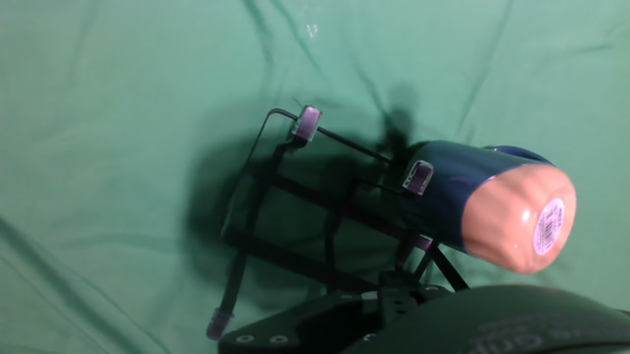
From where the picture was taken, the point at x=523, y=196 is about 11.6 inches away.
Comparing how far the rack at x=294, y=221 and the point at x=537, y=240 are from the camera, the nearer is the point at x=537, y=240.
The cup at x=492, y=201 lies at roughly 11.9 inches from the camera.
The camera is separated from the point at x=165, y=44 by 15.0 inches.
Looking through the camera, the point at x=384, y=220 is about 17.1 inches away.
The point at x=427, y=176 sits 10.9 inches from the camera.
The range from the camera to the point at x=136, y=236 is 16.6 inches.
